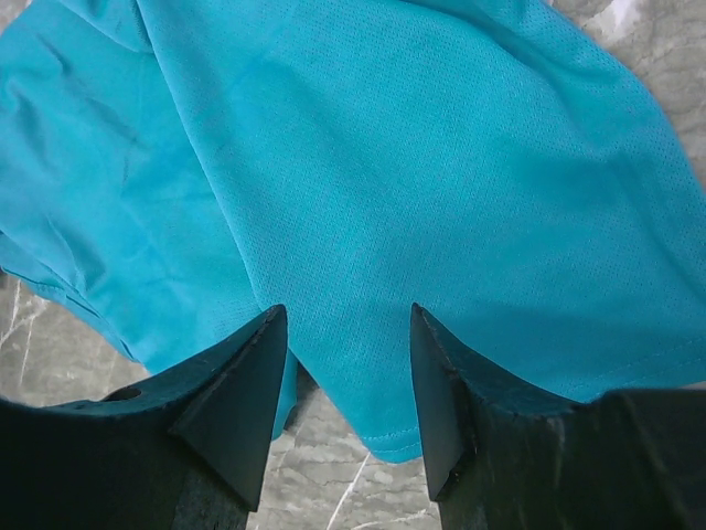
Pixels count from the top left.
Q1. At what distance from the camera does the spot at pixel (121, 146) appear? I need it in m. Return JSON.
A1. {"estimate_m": 0.268}

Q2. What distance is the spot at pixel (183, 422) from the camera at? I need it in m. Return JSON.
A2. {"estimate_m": 0.066}

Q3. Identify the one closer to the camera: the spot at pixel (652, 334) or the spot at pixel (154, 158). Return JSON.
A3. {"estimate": "spot at pixel (652, 334)"}

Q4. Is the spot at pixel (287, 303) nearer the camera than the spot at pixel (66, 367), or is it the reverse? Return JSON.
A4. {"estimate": "spot at pixel (287, 303)"}

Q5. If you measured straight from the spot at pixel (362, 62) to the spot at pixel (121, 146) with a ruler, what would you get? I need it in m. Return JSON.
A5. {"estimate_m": 0.167}

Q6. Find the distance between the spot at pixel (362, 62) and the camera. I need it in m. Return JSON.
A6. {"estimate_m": 0.196}

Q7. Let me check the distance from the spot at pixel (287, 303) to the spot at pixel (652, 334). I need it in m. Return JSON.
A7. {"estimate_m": 0.155}

